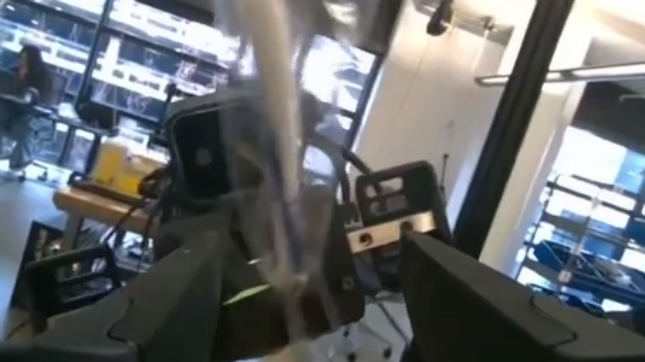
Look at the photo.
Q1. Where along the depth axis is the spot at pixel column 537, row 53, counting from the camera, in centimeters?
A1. 60 centimeters

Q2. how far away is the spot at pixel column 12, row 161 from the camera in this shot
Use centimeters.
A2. 376 centimeters

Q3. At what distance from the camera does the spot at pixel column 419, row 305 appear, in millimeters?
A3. 97 millimeters

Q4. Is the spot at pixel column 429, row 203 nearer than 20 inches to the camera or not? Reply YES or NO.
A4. YES

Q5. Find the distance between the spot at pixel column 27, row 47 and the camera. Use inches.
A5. 151 inches

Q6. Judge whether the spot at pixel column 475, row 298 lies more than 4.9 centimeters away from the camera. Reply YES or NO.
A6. YES

